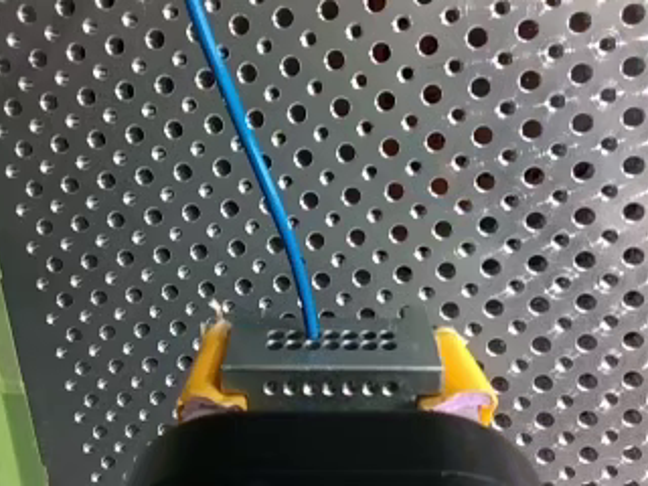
Operator: What is the depth value of point (63,444)? Reply in plain English.
Robot: Roughly 35.4 cm.
Operator: From the camera, how far is point (482,329)? Reply in plain English.
Robot: Roughly 29.2 cm from the viewpoint.
Operator: Which one is less deep in the scene, point (191,244) or point (503,90)? Reply in plain English.
Robot: The closer one is point (503,90).
Operator: What's the distance from my viewpoint to point (553,262)? Reply in plain English.
Robot: Roughly 27.7 cm from the viewpoint.
